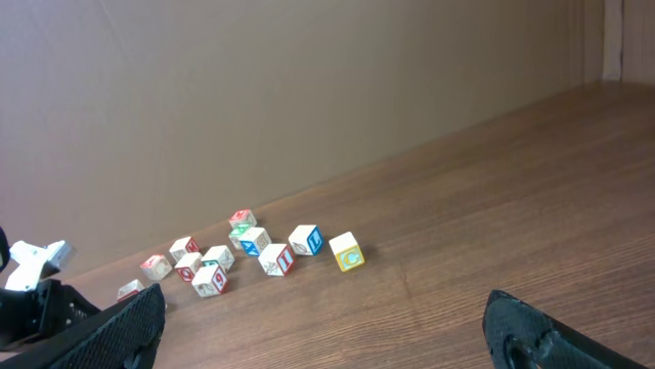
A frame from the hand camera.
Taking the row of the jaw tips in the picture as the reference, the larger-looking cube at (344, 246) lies above it.
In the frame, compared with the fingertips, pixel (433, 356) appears lower.
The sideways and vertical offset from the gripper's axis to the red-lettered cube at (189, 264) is 19.9 cm to the left and 23.8 cm down.
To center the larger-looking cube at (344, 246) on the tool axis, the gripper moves 2.1 cm to the right and 15.5 cm down.
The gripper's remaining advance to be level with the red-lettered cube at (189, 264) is 31.9 cm.
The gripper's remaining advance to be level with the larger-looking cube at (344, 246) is 24.9 cm.
